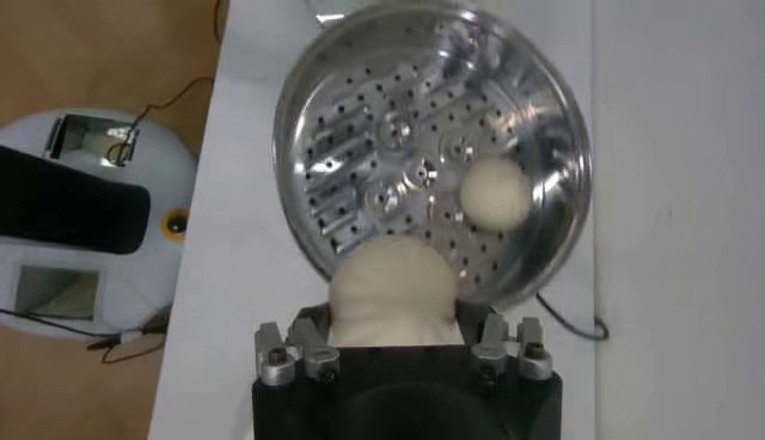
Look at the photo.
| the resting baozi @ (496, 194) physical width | 3 in |
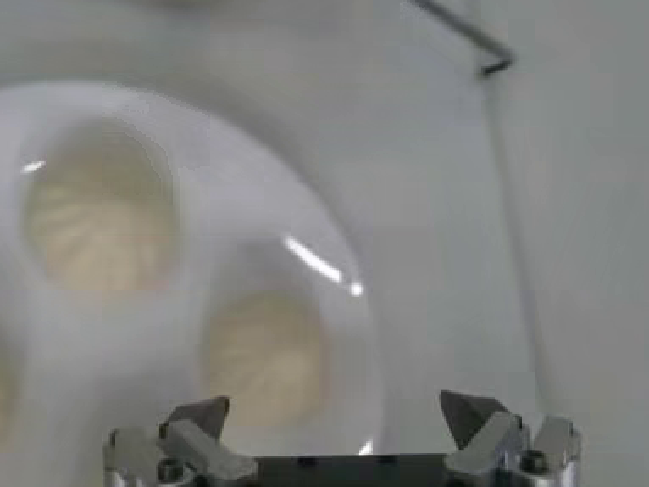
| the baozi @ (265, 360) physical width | 3 in |
